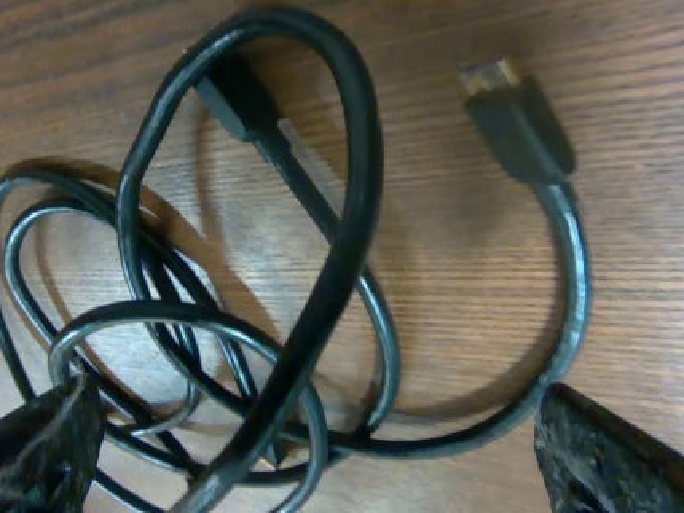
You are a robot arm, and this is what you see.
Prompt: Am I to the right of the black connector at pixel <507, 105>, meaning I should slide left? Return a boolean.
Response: false

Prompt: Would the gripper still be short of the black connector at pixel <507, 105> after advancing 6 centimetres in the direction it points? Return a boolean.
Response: false

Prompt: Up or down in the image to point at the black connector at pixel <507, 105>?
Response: up

